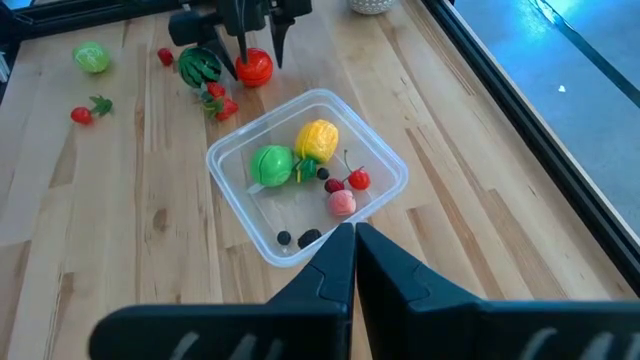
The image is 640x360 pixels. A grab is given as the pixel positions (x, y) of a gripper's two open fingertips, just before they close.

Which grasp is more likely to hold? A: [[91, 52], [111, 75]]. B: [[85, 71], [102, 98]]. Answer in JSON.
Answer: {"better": "A", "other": "finger_hits_object"}

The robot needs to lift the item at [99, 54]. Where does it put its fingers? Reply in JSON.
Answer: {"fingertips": [[89, 82], [106, 47]]}

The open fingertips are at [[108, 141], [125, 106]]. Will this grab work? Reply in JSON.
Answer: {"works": false, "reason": "misses"}

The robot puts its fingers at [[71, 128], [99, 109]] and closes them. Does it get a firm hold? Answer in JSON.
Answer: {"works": true}

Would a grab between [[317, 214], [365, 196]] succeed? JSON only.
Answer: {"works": true}

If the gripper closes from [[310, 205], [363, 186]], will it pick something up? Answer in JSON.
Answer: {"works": false, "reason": "blocked"}

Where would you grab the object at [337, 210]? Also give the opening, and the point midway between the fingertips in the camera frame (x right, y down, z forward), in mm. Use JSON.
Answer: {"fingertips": [[323, 208], [355, 195]], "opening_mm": 41, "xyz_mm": [18, 24, 389]}

